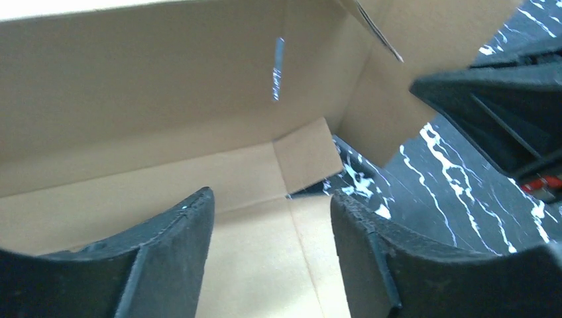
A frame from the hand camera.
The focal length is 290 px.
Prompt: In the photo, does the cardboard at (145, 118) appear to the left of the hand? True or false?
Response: True.

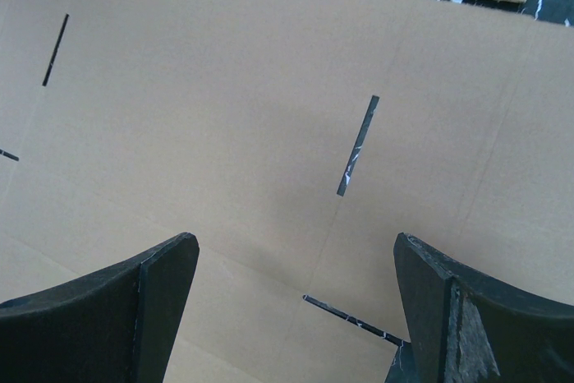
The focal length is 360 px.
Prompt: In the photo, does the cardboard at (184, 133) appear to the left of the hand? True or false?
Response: True.

